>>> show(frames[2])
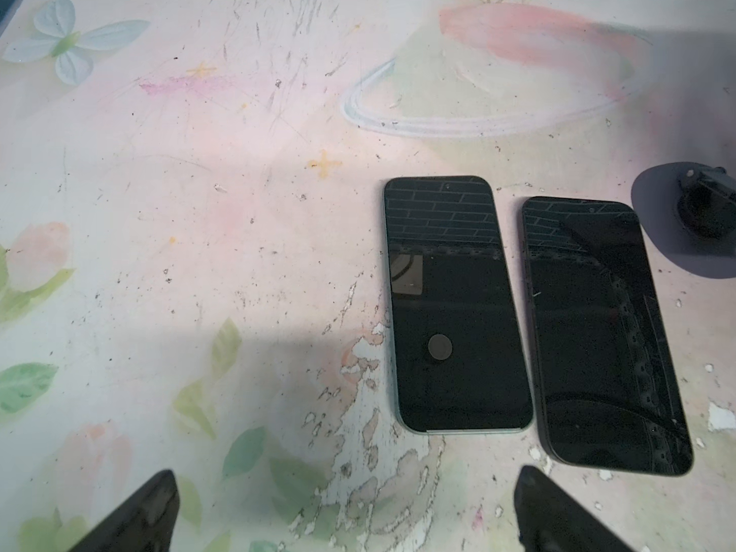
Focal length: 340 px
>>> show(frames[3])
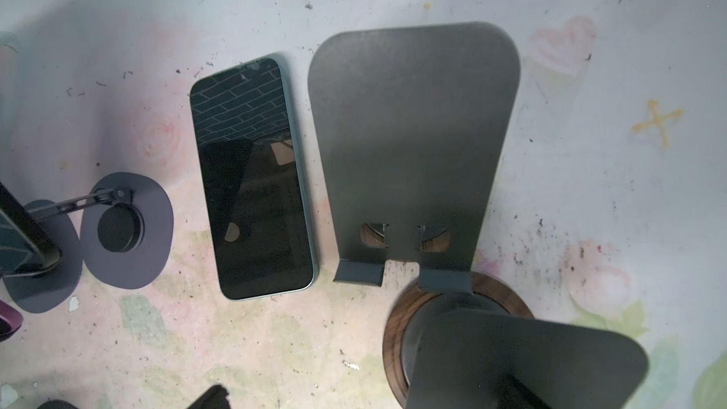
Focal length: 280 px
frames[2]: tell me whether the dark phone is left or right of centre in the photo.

right

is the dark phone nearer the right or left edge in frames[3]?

left

